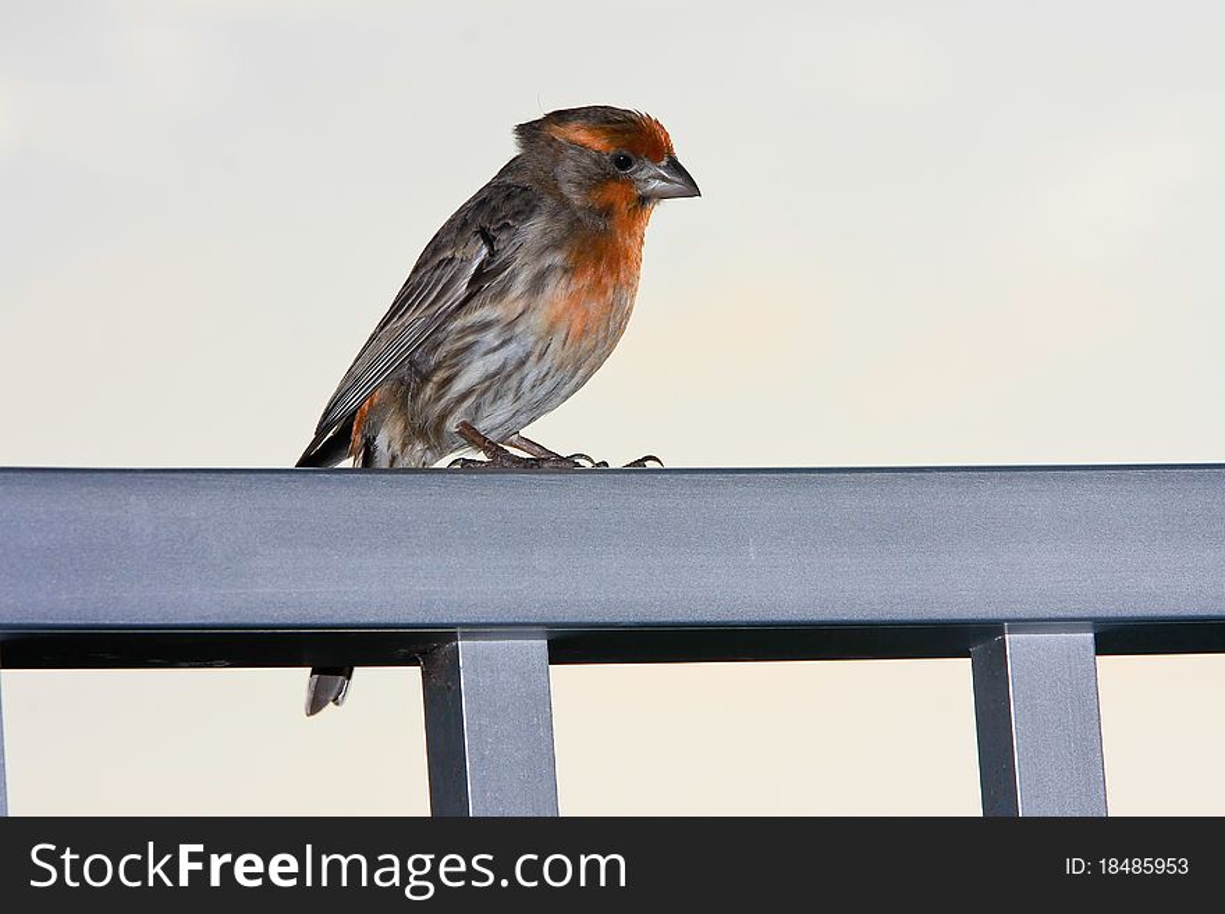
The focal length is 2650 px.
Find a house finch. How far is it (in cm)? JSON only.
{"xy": [507, 306], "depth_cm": 48.3}
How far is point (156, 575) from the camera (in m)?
0.257
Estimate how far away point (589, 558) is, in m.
0.264
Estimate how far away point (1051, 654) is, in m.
0.270
